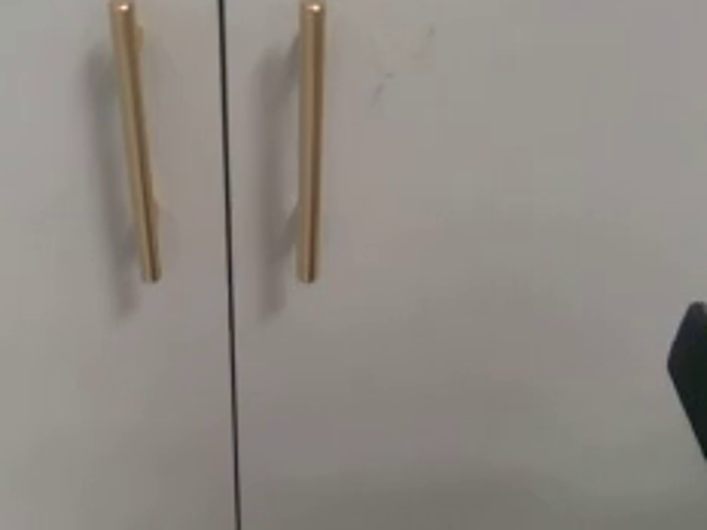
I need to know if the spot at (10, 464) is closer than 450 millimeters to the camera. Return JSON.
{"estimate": false}
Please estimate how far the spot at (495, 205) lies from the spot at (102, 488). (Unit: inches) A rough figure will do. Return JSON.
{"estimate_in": 11}
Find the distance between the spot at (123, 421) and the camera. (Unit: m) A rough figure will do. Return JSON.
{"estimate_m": 0.55}
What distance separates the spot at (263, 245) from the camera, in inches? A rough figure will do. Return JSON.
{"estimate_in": 19}
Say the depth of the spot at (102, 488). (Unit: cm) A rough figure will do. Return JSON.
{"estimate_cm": 59}
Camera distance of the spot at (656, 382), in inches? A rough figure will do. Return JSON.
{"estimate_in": 23}
